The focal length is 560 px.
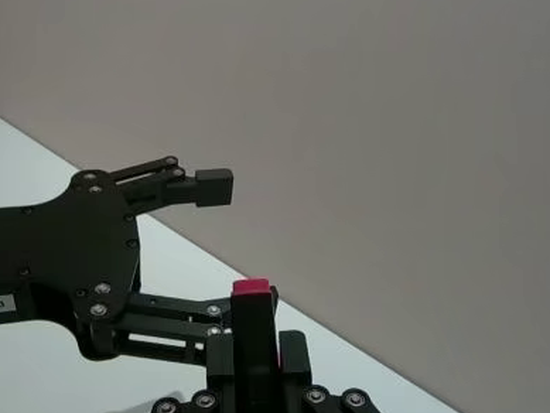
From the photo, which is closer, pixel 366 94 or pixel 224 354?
pixel 224 354

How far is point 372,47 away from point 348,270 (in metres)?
0.18

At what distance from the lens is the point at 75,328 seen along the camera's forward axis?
207mm

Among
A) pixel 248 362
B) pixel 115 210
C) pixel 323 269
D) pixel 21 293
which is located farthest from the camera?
pixel 323 269

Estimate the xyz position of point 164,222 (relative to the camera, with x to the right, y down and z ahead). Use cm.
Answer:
(-11.8, 1.7, 59.4)

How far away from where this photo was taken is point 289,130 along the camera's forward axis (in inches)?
18.05

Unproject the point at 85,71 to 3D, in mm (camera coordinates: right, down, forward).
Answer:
(-218, -155, 622)

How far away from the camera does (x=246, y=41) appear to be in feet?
1.52

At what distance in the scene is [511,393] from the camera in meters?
0.39

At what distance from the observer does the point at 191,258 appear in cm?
54.0

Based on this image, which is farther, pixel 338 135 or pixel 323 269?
pixel 323 269

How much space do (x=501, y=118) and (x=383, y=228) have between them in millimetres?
119

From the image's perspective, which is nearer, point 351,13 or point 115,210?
point 115,210

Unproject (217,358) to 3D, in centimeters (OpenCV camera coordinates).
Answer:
(-1.5, 4.0, 14.9)

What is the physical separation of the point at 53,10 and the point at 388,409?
1.828ft

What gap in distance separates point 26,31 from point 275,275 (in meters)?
0.46

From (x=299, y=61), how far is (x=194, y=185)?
0.637ft

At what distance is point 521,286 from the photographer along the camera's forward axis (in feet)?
1.21

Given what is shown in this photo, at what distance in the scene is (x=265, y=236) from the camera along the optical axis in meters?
0.51

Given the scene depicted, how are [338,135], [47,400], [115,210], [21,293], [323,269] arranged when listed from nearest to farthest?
1. [21,293]
2. [115,210]
3. [47,400]
4. [338,135]
5. [323,269]

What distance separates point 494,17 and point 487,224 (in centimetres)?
13.0

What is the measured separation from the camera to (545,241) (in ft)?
1.15

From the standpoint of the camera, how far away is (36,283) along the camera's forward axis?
0.20m
